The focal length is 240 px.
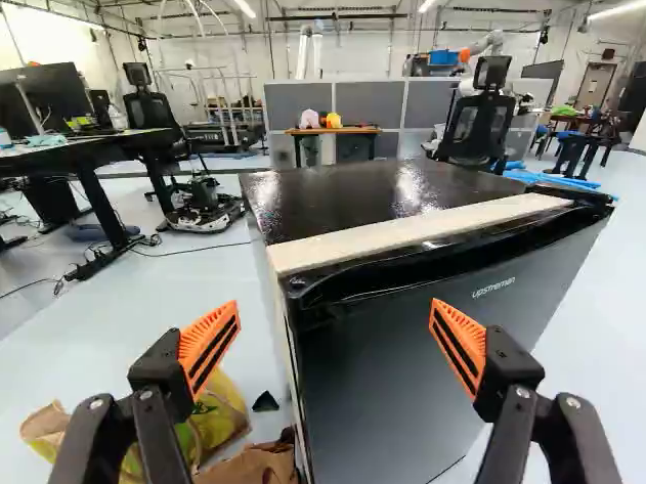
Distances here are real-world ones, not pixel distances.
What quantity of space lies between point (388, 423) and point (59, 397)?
1260 mm

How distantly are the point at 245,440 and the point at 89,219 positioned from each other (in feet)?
9.329

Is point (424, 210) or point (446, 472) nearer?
point (424, 210)

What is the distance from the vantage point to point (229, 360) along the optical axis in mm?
1004

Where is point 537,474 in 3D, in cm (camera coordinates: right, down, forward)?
(60.6, 65.5, 60.2)

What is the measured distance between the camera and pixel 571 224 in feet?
0.937

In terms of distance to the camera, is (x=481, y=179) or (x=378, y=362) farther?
(x=481, y=179)

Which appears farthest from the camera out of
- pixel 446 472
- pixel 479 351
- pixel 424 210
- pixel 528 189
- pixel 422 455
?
pixel 446 472

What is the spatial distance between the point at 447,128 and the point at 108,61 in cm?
750.1

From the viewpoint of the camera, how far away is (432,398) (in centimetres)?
34.3

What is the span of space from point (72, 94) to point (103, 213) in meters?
0.722

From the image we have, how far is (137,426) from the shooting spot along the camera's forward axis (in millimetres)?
91

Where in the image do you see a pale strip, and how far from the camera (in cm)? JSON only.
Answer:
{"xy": [426, 231], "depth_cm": 24.1}

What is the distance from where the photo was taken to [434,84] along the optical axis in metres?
2.699

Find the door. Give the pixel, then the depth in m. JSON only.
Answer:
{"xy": [404, 356], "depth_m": 0.256}

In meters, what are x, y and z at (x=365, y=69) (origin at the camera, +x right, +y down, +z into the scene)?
(1.080, -4.286, 6.184)

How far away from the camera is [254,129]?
516.3cm

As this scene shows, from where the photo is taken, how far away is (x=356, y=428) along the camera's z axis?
0.950 ft

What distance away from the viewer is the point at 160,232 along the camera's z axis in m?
2.146
